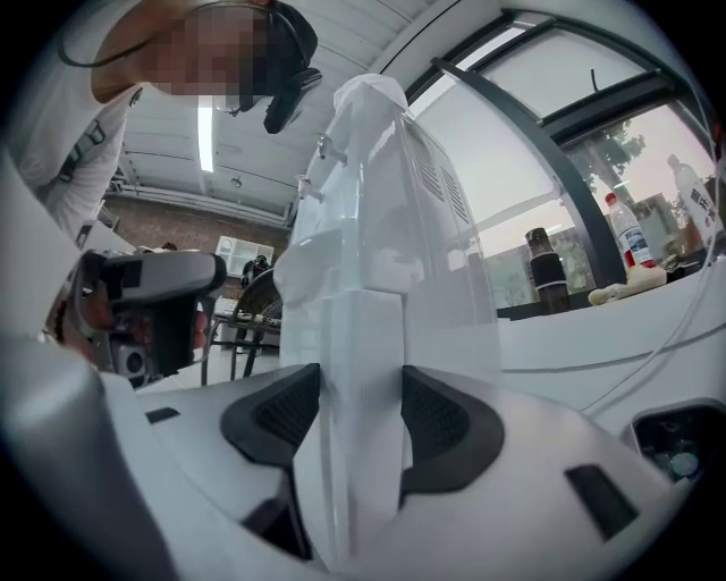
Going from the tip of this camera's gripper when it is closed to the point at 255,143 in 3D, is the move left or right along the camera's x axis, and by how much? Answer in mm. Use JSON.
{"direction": "left", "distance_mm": 1595}

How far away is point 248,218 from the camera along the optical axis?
3.031 m

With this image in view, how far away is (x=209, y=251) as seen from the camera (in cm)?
255.6

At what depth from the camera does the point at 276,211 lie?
3438 mm

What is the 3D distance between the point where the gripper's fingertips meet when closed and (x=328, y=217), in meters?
0.255

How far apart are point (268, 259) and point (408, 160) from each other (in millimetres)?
3463

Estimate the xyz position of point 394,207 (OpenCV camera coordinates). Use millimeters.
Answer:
(24, -61, 125)

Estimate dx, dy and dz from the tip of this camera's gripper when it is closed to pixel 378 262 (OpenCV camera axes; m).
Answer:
(0.017, -0.068, 0.007)

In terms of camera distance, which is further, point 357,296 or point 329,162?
point 329,162

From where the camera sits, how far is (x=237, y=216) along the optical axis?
9.531 feet

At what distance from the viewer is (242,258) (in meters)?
2.725

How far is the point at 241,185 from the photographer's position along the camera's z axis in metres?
2.161

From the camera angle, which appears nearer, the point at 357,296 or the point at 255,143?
the point at 357,296

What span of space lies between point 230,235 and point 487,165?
13.004 ft

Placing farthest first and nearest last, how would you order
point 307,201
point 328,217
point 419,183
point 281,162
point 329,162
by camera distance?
1. point 281,162
2. point 307,201
3. point 329,162
4. point 328,217
5. point 419,183

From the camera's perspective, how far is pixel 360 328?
3.72 inches

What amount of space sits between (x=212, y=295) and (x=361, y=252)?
121 mm

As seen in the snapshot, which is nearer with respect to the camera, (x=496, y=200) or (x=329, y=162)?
(x=329, y=162)

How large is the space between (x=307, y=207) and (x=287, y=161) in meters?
2.821

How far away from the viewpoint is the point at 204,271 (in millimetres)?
87

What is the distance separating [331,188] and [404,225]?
0.222 m

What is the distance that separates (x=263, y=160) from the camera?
217.3 centimetres

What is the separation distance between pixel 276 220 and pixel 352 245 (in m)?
3.855

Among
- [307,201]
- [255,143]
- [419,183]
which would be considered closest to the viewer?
[419,183]

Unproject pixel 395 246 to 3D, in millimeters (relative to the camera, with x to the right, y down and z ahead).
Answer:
(22, -27, 118)

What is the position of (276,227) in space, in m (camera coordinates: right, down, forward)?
(-1.949, -1.281, 3.465)
